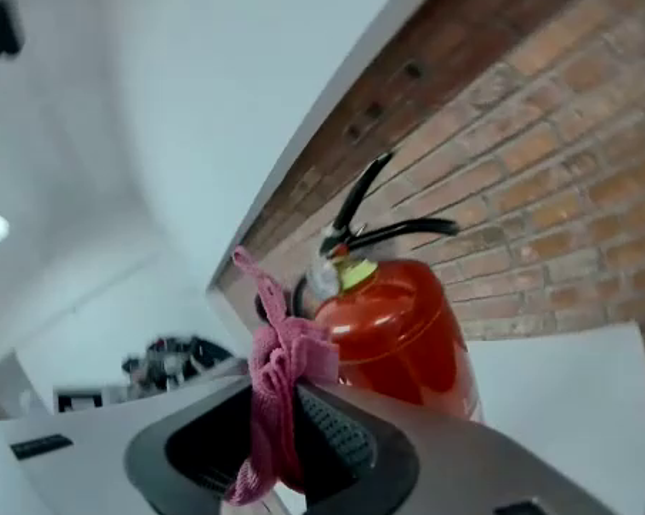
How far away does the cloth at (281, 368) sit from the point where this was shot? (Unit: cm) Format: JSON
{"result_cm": 9.4}
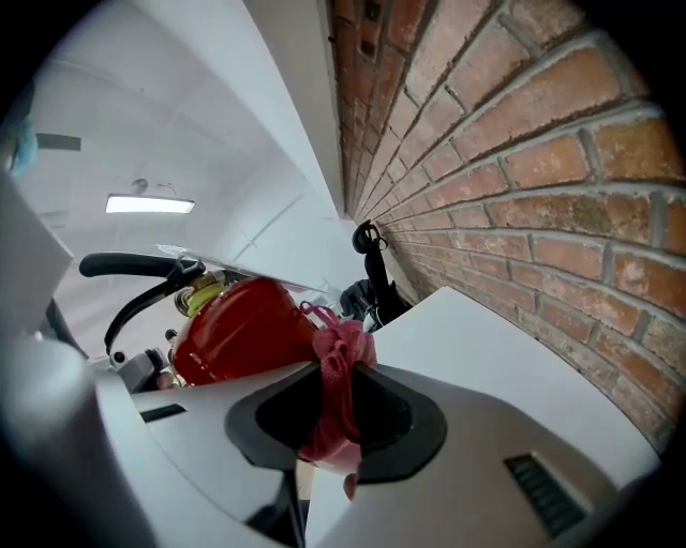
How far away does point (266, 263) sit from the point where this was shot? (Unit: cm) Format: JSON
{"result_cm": 254.3}
